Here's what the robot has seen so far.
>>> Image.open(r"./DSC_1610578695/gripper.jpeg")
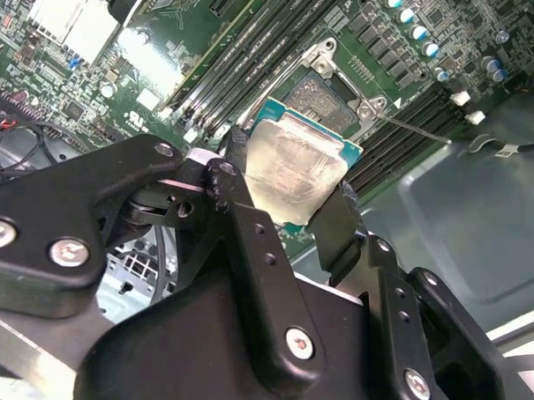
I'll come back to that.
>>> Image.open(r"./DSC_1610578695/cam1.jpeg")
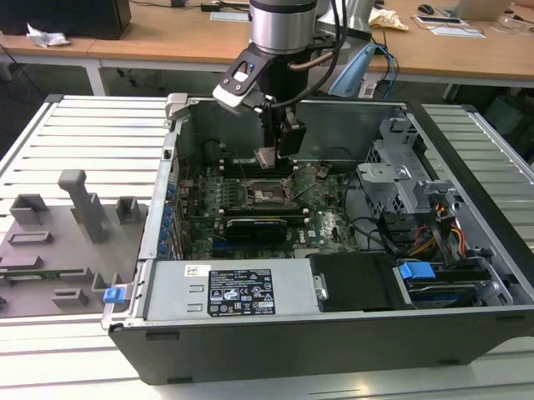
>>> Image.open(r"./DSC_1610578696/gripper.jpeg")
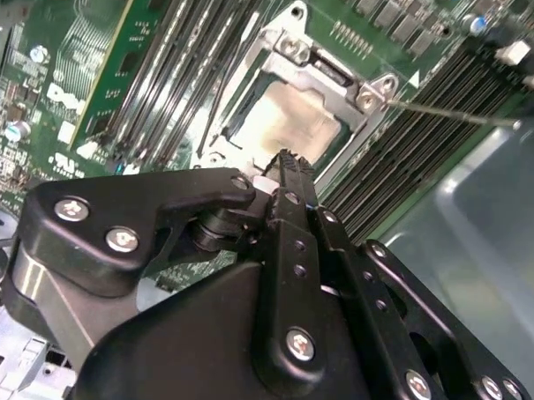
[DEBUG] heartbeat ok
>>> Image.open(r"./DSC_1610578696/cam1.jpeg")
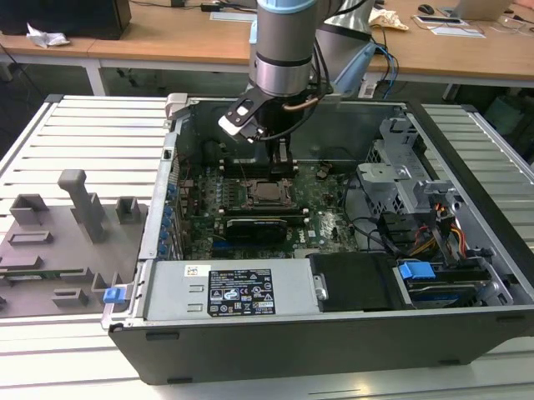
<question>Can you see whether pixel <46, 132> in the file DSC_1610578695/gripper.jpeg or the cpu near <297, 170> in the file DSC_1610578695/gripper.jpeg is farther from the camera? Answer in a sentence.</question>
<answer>My answer is pixel <46, 132> in the file DSC_1610578695/gripper.jpeg.</answer>
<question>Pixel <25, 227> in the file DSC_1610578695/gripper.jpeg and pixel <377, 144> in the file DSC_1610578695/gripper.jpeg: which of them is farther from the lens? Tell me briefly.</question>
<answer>Farther: pixel <377, 144> in the file DSC_1610578695/gripper.jpeg</answer>
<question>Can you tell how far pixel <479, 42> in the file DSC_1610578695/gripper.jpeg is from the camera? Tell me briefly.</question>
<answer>About 0.227 meters from the camera.</answer>
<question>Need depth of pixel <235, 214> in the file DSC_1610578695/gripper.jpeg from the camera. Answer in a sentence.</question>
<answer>It's roughly 0.088 meters from the lens.</answer>
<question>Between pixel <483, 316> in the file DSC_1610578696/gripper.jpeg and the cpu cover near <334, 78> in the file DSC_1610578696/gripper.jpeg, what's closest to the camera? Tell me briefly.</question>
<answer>Going with pixel <483, 316> in the file DSC_1610578696/gripper.jpeg.</answer>
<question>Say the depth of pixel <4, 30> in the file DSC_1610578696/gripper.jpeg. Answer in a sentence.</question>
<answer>It's 0.156 meters away.</answer>
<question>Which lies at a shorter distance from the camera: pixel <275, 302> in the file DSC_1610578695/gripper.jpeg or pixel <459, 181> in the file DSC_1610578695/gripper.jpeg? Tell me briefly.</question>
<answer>Pixel <275, 302> in the file DSC_1610578695/gripper.jpeg.</answer>
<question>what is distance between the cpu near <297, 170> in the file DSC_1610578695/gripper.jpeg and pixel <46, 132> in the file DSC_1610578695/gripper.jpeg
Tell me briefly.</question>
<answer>roughly 0.233 meters</answer>
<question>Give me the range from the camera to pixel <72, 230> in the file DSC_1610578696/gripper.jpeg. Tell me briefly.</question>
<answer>0.065 meters from the camera.</answer>
